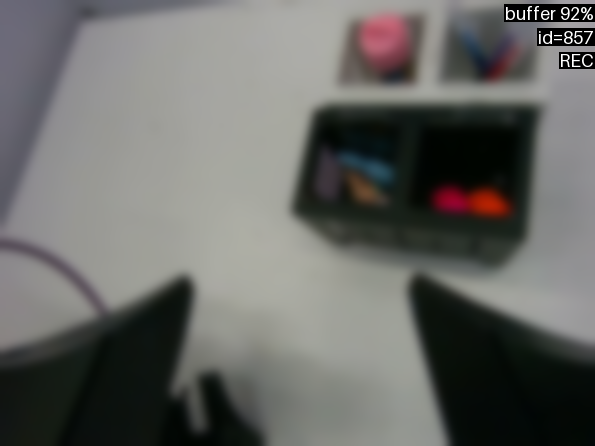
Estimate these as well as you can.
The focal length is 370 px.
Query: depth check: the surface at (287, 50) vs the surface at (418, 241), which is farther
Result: surface at (287, 50)
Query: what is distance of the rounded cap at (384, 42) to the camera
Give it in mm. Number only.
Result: 319
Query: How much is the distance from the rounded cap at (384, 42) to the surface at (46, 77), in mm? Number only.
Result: 775
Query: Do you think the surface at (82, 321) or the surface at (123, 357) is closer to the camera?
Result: surface at (123, 357)
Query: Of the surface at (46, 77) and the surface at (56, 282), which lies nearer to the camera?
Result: surface at (56, 282)
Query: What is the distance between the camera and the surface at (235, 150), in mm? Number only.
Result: 537
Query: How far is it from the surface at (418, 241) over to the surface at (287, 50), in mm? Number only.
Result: 378
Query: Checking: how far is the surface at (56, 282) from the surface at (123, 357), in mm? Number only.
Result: 630
